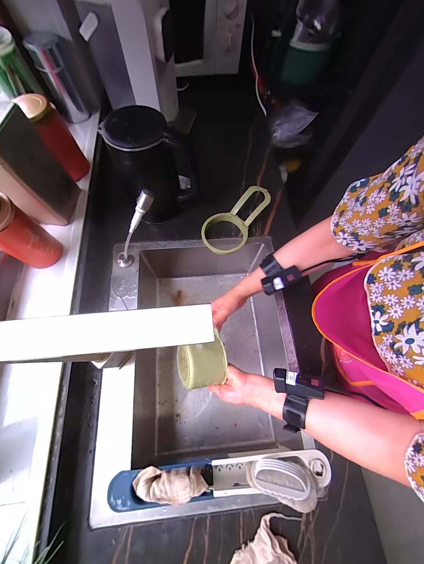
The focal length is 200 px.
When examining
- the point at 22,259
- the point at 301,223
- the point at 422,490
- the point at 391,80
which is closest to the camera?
the point at 422,490

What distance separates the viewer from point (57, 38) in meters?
0.53

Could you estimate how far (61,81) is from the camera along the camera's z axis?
575 millimetres

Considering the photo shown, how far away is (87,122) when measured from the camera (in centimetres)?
67.2

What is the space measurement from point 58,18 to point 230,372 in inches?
36.84

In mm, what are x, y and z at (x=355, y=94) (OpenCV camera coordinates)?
(510, -663, 739)

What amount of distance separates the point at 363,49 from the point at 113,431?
141.1 centimetres

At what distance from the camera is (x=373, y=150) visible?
837mm

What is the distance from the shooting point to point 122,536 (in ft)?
1.17

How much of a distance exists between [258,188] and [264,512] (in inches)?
28.83

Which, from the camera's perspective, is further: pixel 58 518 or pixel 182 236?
pixel 182 236

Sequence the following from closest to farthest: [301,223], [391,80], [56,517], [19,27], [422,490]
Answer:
[422,490]
[56,517]
[19,27]
[391,80]
[301,223]

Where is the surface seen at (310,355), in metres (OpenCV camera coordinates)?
(0.233, 0.175, 0.480)

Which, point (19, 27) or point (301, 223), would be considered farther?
point (301, 223)

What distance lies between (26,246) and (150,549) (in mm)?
618

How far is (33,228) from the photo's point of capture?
1.368 feet

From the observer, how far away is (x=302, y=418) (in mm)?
321

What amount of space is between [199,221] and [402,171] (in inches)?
18.65

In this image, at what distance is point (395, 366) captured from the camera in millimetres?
230

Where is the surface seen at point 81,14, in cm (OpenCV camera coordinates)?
(-29.4, -60.3, 47.2)

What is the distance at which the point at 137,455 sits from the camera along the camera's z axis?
0.57m

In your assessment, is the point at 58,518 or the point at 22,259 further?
the point at 22,259

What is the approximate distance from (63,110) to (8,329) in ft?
2.62
